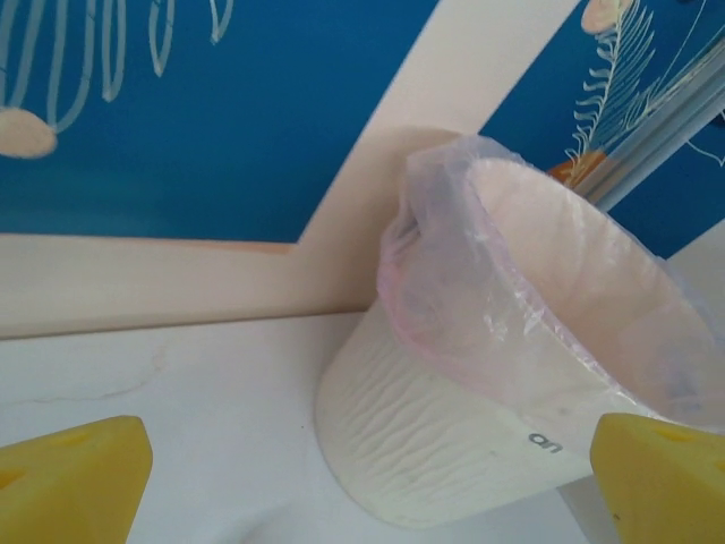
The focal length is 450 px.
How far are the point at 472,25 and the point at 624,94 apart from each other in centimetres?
24.9

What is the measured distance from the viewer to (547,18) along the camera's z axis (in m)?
0.351

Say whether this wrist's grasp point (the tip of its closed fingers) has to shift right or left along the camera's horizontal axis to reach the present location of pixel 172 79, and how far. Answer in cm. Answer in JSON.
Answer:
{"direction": "left", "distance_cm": 11.9}

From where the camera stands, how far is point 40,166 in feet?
0.926

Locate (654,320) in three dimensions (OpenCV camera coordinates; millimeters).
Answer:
(270, 45, 410)

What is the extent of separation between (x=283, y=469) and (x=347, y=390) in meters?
0.101

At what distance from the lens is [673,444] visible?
0.075m

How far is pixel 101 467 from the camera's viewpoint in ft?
0.258

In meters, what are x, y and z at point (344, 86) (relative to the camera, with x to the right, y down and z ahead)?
(-0.013, -0.136, 0.326)

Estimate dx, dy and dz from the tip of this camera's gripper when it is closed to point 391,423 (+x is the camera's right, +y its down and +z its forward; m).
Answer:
(0.022, 0.091, 0.275)

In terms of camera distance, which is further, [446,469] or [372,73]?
[446,469]

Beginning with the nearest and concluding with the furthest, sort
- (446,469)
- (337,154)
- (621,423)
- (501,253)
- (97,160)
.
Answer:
1. (621,423)
2. (501,253)
3. (97,160)
4. (446,469)
5. (337,154)

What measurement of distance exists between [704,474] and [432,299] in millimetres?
236

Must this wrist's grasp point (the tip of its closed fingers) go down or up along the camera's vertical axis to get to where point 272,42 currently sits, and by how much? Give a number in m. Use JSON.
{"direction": "up", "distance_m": 0.179}

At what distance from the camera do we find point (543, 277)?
1.616ft

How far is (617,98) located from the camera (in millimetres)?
476

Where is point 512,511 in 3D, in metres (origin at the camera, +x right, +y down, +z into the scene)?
(0.180, 0.290, 0.534)

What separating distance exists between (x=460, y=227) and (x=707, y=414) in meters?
0.248

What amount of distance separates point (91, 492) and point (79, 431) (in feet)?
0.044

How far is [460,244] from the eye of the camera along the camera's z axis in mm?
273

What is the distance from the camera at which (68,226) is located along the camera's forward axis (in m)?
0.327

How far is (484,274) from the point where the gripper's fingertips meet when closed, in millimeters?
184

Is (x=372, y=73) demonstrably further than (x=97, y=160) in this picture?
Yes

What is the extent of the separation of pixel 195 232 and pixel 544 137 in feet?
1.215

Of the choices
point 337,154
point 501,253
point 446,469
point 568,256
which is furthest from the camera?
point 568,256

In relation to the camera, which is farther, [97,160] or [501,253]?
[97,160]

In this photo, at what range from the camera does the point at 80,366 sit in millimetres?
399
